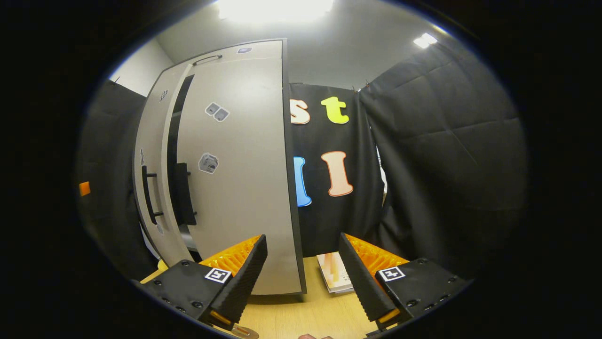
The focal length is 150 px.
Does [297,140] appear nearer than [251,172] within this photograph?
No

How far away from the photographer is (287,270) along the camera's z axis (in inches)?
12.25

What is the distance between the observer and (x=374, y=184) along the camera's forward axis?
939mm

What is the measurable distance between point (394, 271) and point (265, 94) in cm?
37.3

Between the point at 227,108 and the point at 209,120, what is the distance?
0.049 metres

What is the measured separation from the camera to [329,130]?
0.935 meters

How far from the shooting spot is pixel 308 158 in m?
0.866

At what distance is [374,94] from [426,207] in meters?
0.900

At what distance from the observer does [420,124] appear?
0.546 meters

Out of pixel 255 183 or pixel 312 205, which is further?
pixel 312 205

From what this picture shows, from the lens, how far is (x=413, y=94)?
1.740 ft

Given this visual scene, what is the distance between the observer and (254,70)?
272mm

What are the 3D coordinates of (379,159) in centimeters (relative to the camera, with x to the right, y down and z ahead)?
(53.3, -10.2, 94.2)

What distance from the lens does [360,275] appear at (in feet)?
0.250

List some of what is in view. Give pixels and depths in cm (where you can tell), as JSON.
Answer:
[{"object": "booklet", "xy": [334, 273], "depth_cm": 47.0}, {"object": "wooden table", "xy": [291, 320]}]

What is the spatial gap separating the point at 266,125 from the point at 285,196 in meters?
0.170

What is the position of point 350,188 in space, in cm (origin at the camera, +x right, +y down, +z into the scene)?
(30.3, 11.3, 91.4)

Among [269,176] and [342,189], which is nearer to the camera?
[269,176]
